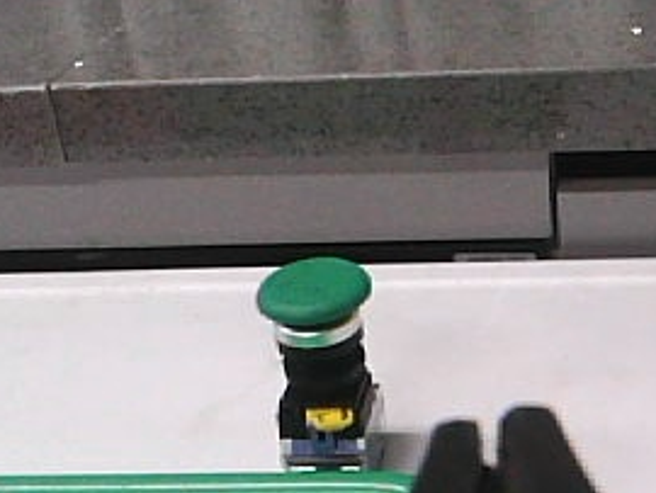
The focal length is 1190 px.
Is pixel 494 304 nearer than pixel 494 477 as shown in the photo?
No

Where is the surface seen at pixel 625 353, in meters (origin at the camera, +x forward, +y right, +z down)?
(0.480, 0.121, 0.044)

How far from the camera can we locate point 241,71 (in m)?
0.55

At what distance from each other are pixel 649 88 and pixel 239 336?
0.21m

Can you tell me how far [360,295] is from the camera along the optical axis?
40.1 centimetres

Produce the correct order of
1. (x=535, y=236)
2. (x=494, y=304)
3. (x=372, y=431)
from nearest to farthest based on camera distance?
(x=372, y=431) < (x=494, y=304) < (x=535, y=236)

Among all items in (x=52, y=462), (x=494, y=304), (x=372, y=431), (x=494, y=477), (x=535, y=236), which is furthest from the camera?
(x=535, y=236)

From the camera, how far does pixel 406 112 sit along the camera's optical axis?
0.53 metres

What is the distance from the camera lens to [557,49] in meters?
0.53

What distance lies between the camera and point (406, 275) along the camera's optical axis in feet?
1.85

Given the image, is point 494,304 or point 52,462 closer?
point 52,462

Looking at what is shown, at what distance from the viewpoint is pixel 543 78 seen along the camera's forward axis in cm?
50.8

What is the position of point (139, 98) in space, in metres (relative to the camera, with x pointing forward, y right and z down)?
(0.552, -0.084, -0.067)

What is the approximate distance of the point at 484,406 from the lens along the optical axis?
463 millimetres

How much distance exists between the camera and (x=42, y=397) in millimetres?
516

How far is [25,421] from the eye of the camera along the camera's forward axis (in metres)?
0.50

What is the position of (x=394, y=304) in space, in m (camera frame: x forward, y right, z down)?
(0.542, 0.030, 0.026)

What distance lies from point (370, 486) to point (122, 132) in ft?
0.80

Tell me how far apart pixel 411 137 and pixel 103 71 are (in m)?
0.15

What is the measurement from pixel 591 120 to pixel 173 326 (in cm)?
20.8

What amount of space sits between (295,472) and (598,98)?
8.26 inches

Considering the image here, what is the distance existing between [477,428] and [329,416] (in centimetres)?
29.7

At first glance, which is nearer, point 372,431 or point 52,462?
point 372,431
